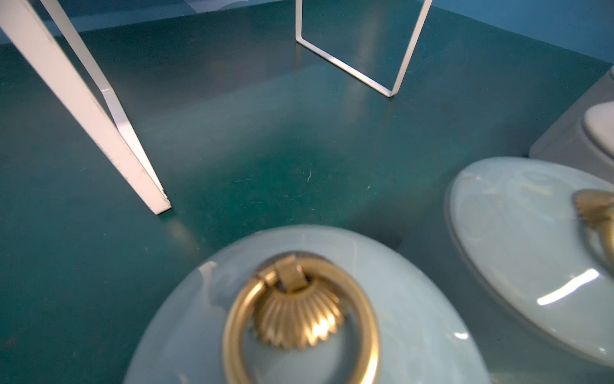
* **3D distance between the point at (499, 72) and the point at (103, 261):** 50.5 cm.
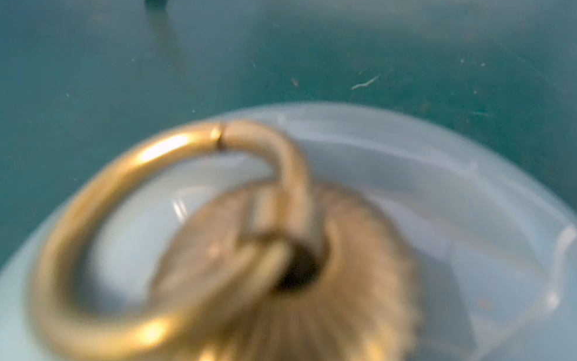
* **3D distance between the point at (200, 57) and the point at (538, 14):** 17.4 cm.
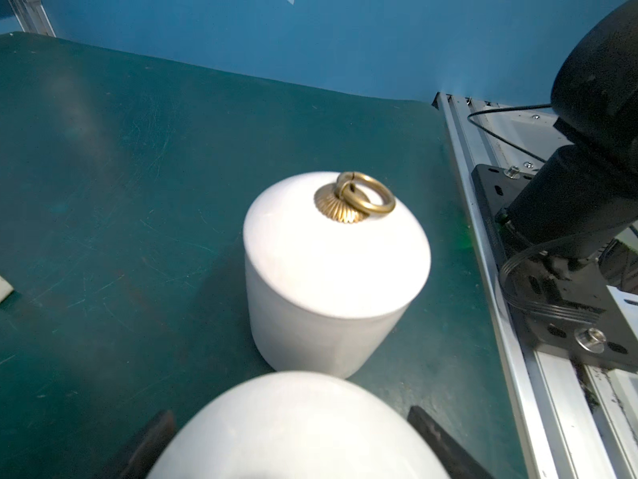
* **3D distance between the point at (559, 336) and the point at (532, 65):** 41.2 cm.
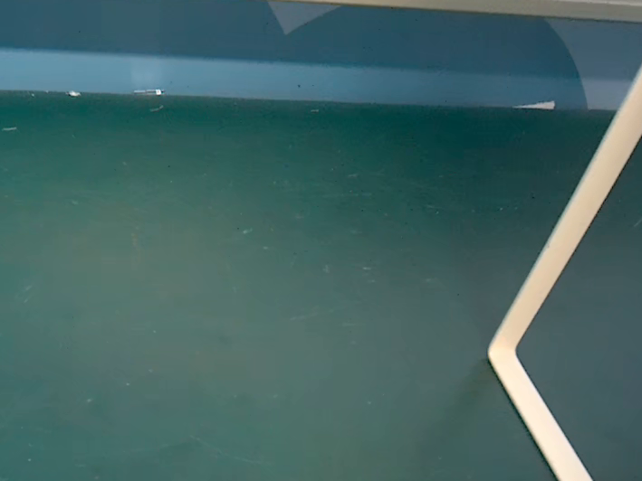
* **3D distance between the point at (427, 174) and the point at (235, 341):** 16.9 cm.
